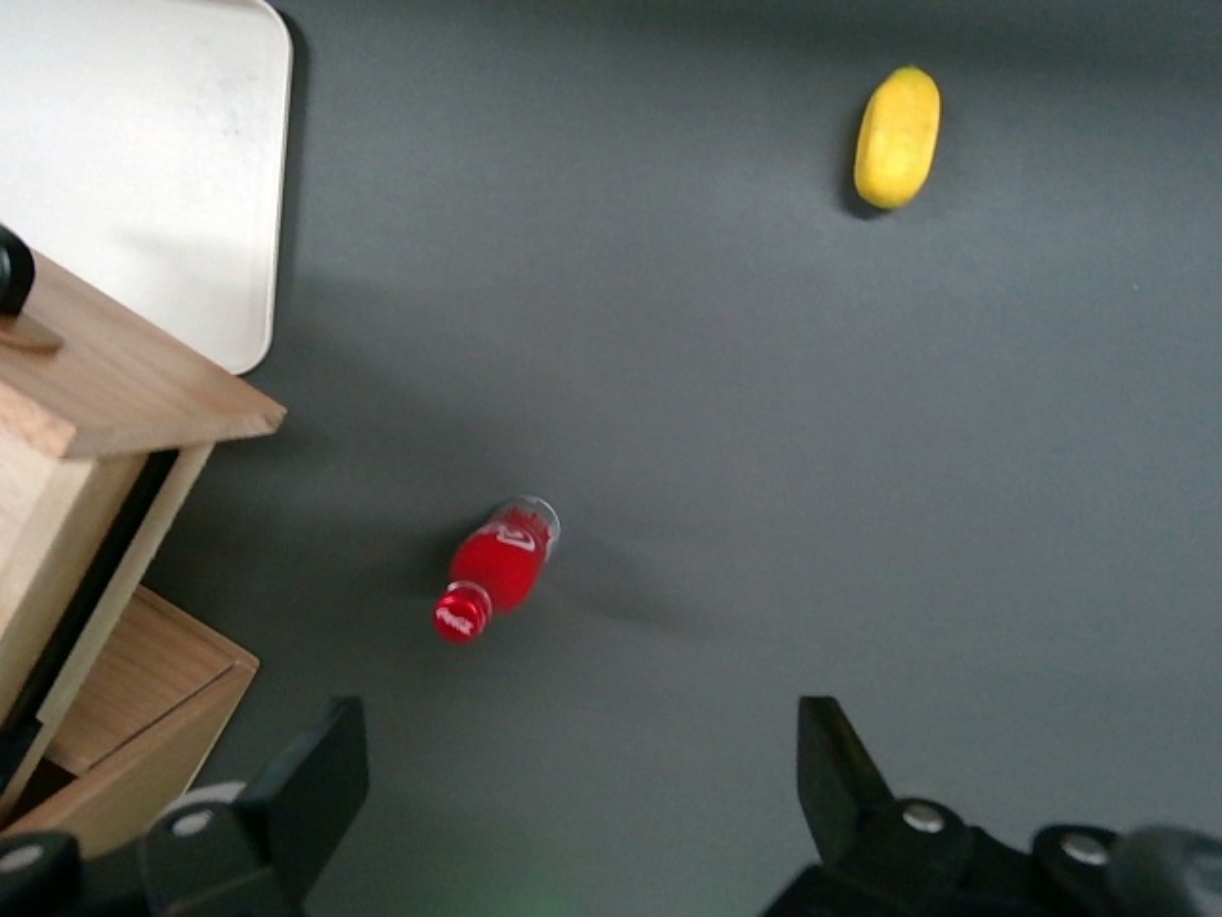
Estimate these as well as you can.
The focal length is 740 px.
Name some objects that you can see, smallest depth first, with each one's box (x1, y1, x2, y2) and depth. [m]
1. wooden drawer cabinet: [0, 252, 284, 827]; 0.276 m
2. red Coca-Cola bottle: [433, 497, 559, 642]; 0.454 m
3. yellow mango: [853, 67, 941, 210]; 0.471 m
4. white tray: [0, 0, 292, 373]; 0.546 m

